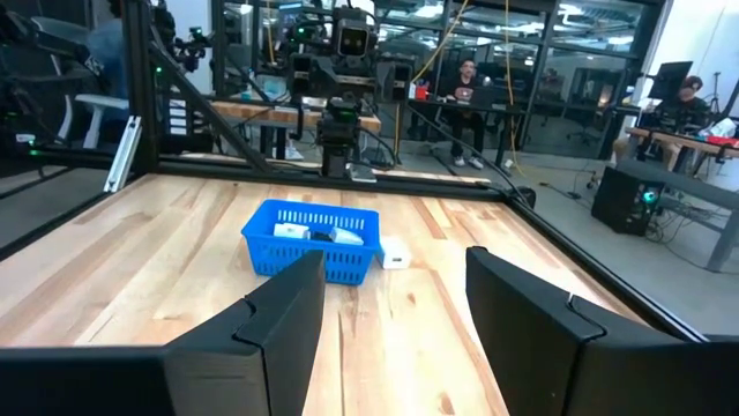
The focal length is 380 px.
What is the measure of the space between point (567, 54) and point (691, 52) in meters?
1.180

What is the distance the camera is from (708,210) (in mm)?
2942

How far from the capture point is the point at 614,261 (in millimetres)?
2500

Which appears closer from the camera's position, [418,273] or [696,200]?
[418,273]

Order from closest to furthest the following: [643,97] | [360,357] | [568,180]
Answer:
[360,357], [643,97], [568,180]

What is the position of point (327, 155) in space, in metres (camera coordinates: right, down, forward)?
(-0.080, -0.097, 0.742)

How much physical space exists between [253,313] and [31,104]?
2.876 ft

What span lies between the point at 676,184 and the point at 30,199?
4.488 m

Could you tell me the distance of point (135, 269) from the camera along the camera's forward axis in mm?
415

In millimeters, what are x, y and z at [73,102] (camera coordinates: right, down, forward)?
(-1396, -484, 1761)

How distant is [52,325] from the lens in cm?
32.4

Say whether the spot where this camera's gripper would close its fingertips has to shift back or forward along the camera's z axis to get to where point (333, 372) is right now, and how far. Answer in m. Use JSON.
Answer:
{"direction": "forward", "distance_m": 0.208}

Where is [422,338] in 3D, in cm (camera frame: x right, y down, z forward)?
(5.4, 13.2, 37.1)

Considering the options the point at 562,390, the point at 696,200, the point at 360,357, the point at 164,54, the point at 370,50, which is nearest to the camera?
the point at 562,390

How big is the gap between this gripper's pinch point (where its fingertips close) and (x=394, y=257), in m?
0.375

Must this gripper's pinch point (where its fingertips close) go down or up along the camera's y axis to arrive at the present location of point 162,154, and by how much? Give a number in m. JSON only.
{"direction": "up", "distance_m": 0.120}

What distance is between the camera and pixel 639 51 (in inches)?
176.05

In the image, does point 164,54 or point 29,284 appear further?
point 164,54

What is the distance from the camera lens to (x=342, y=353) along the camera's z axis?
338mm

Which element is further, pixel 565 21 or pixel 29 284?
pixel 565 21

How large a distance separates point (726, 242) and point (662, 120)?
4.307 feet

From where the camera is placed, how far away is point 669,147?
3.287 m

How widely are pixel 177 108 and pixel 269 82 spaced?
1.890ft

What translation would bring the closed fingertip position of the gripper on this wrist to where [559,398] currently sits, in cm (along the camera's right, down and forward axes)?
(2.3, 1.5, -4.5)

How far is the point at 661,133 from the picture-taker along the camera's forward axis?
314.3cm

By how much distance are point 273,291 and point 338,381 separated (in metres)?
0.265

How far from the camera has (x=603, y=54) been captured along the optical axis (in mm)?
4522
